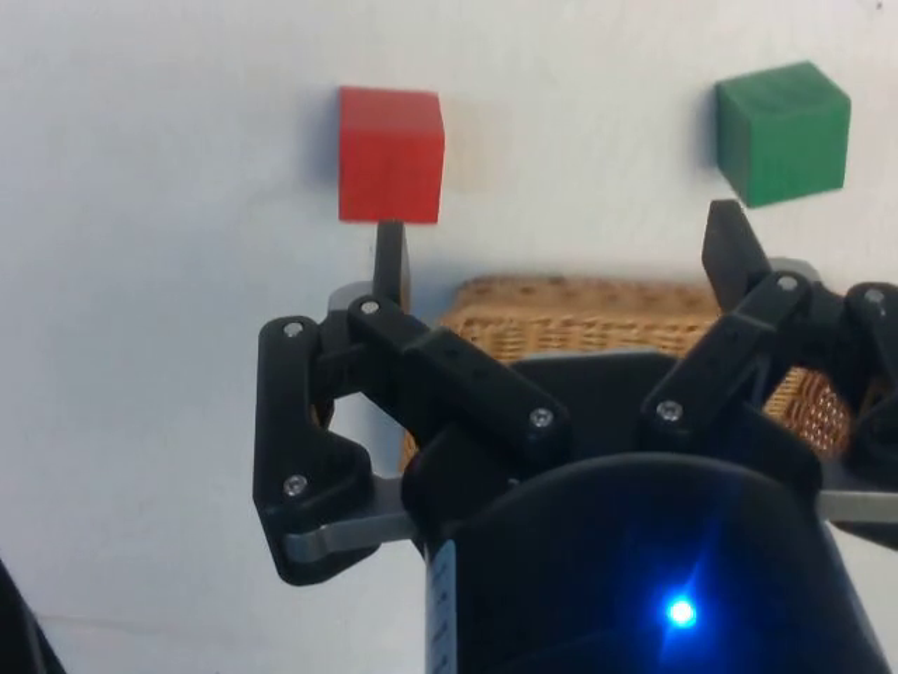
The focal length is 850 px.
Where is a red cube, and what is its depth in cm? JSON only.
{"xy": [393, 155], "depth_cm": 40.2}
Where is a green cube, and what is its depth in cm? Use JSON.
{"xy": [783, 131], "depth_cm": 41.1}
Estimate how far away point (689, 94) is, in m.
0.45
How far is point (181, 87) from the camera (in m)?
0.42
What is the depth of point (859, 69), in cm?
44.8
